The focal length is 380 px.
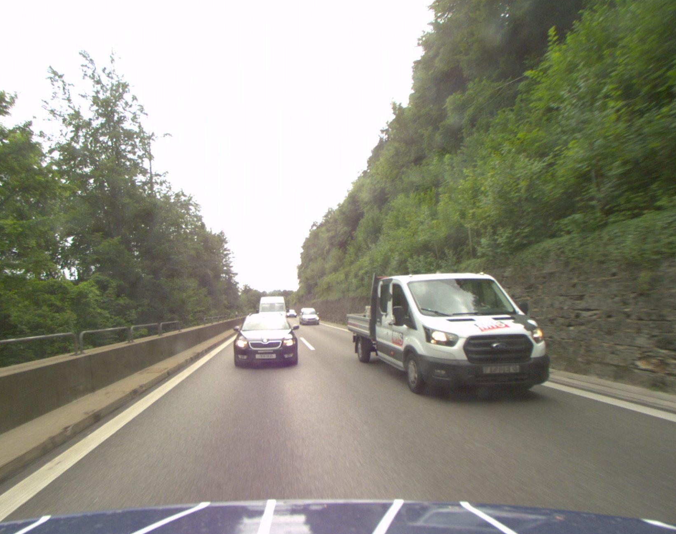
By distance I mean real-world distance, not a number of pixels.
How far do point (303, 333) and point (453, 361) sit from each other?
16967mm

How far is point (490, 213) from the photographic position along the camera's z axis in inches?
516

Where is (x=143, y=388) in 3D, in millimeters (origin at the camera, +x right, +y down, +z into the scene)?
(-3967, 2443, 6853)

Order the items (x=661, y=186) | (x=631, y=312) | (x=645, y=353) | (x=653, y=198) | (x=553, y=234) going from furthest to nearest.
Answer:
(x=553, y=234) > (x=661, y=186) > (x=653, y=198) > (x=631, y=312) > (x=645, y=353)

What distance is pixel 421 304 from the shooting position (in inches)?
391

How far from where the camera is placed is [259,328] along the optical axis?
12.0 meters

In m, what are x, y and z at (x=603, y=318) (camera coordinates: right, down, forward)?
(4.88, 1.04, 8.08)

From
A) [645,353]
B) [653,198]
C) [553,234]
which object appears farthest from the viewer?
[553,234]

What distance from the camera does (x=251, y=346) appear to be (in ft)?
30.7

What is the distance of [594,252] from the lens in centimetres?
872

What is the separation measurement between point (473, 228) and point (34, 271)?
15.5 metres

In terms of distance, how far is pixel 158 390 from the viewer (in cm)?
731

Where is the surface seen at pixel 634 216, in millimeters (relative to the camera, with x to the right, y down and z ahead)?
(5776, -916, 8939)

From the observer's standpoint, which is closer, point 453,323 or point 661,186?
point 453,323

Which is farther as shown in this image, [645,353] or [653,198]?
[653,198]

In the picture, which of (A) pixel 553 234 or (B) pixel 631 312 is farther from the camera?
(A) pixel 553 234

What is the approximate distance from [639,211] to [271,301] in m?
21.4

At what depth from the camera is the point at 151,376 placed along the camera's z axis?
8277 millimetres

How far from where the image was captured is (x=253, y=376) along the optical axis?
8.95 m

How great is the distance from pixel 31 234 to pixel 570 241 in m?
14.6

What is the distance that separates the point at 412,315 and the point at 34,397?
23.5ft

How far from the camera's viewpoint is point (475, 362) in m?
7.47

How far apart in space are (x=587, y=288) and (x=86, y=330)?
72.6 feet
